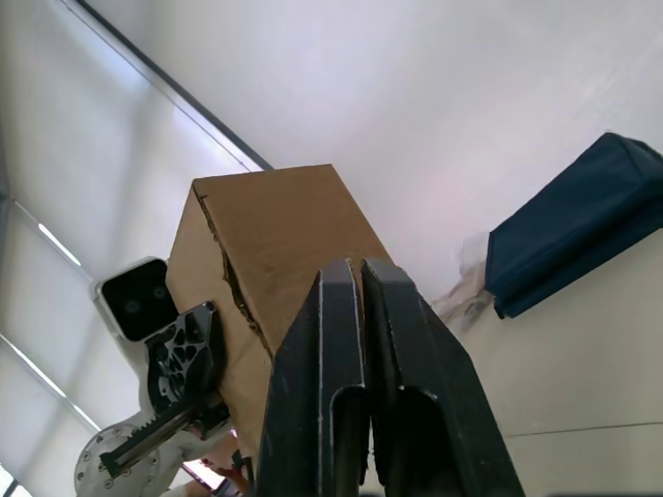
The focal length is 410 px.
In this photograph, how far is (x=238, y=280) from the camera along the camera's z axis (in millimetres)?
123

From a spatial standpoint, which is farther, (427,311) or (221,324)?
(221,324)

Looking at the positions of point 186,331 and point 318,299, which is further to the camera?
point 186,331

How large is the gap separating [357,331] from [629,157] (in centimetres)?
51.5

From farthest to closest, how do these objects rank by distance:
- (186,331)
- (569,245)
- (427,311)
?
(569,245)
(186,331)
(427,311)

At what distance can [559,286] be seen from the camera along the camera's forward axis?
1.597ft

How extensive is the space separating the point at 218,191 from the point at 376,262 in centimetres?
6.8

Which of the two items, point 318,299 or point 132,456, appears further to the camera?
point 132,456

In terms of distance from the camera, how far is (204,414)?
191 millimetres

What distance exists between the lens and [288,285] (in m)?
0.12

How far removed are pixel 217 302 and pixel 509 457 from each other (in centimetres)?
11.3

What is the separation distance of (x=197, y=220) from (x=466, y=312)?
22.59 inches

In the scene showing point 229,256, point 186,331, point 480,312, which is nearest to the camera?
point 229,256

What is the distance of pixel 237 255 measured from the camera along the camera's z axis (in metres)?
0.12

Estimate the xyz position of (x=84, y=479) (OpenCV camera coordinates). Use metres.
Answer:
(-0.154, 0.145, 0.248)

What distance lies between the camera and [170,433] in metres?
0.18

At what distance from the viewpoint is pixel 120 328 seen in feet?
0.71

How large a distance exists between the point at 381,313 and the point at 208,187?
0.280 feet

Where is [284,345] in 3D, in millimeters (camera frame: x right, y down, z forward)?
(-8, 17, 68)

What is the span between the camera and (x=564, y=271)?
1.573 feet

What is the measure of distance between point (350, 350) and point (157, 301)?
19.8cm

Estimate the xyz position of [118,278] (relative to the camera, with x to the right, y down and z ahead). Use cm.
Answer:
(-12.0, 1.8, 22.5)

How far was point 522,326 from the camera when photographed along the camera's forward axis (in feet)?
1.67
